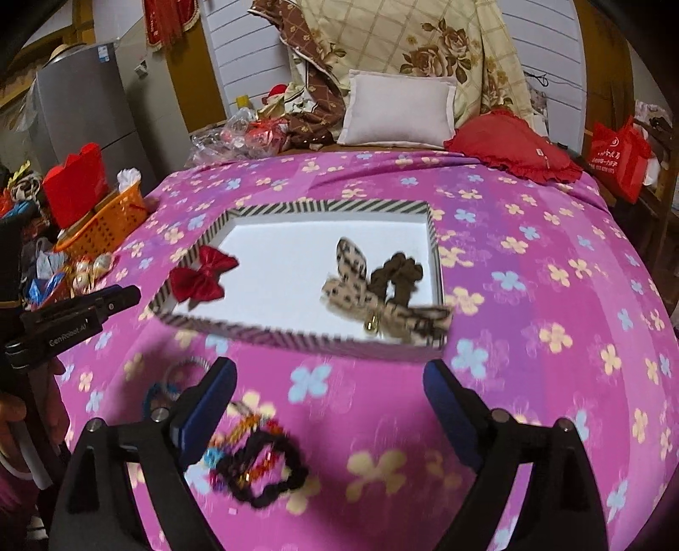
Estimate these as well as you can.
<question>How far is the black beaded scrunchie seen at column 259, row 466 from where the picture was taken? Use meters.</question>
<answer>Roughly 0.162 m from the viewpoint.</answer>
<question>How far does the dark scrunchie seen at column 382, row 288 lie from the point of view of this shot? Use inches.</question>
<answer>I'd estimate 10.2 in.</answer>
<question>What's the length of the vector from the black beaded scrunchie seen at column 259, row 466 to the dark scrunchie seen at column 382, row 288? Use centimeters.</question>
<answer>Around 20.1 cm.</answer>
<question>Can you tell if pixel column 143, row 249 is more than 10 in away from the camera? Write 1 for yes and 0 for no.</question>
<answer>1</answer>
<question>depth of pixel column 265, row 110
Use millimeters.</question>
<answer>That's 904 mm.</answer>
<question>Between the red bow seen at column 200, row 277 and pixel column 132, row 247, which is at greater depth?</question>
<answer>That would be pixel column 132, row 247.</answer>
